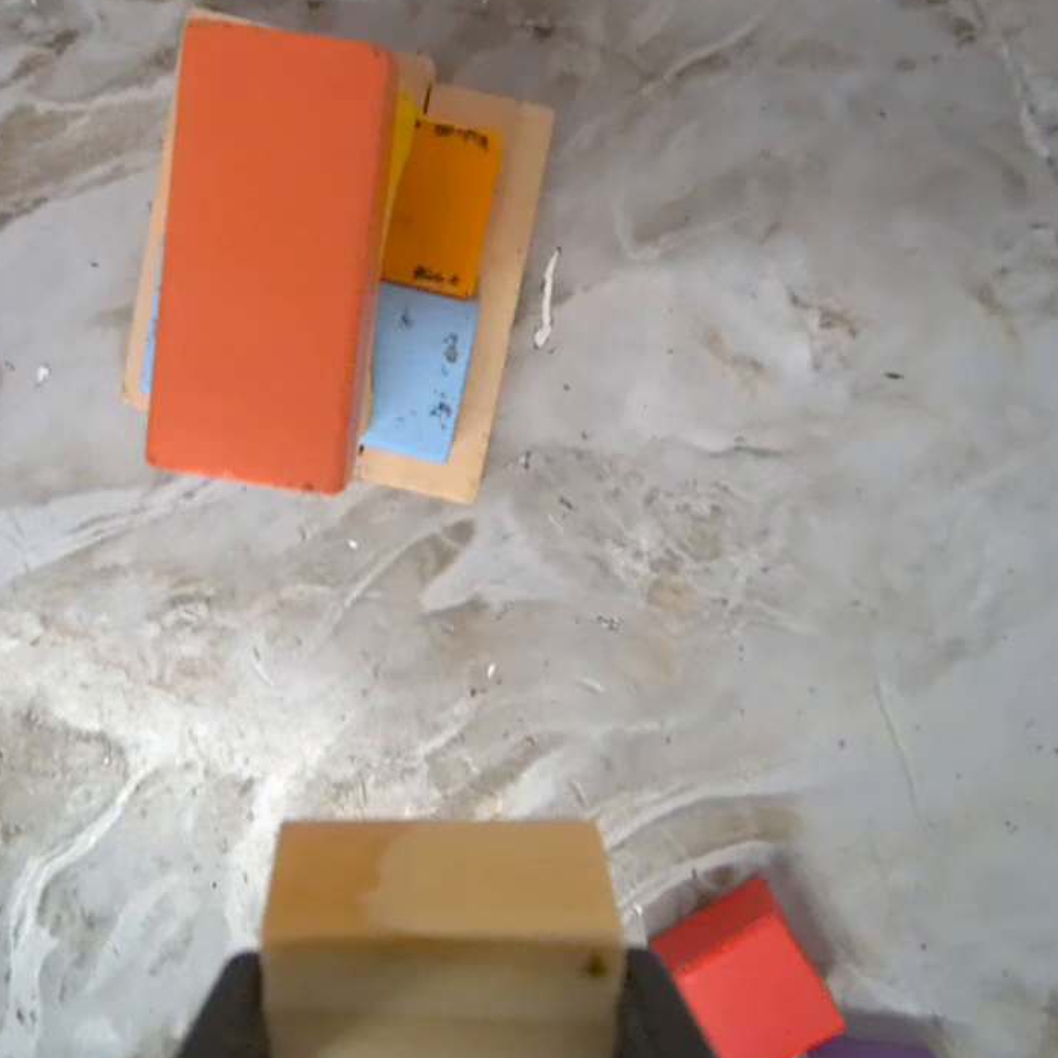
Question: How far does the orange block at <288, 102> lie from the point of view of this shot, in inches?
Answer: That's 5.6in.

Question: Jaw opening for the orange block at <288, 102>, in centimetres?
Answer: That'd be about 3.0cm.

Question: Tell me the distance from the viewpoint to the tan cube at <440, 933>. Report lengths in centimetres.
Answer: The tan cube at <440, 933> sits about 8.3cm away.

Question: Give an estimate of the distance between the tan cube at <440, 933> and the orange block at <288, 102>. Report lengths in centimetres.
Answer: approx 10.1cm

